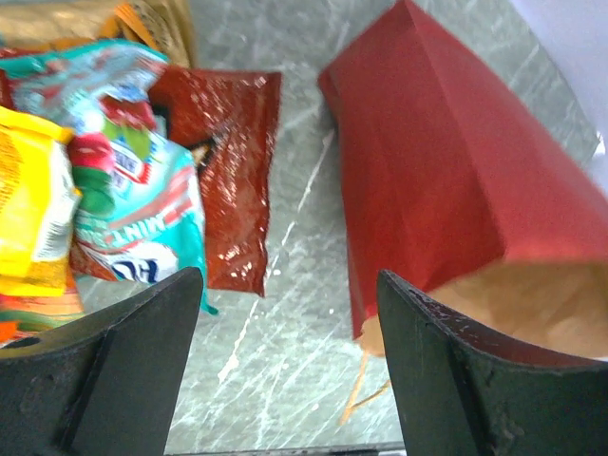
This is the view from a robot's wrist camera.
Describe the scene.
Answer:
Several colorful, shiny packets overlap on the left side of a gray, marbled surface. On the right is a red paper-like object with an open end and a tan interior. Two dark gripper fingers reach in from the bottom of the image.
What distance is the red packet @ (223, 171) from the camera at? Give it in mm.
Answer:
258 mm
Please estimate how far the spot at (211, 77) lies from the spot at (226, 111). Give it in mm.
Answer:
22 mm
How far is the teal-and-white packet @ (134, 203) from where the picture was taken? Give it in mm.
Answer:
210 mm
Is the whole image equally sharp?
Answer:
No, the near edge of the red object on the right is blurrier than other parts of the image.
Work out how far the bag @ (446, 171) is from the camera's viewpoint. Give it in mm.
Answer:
235 mm
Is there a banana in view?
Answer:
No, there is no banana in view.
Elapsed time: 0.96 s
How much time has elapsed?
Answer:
The elapsed time is 0.96 s.
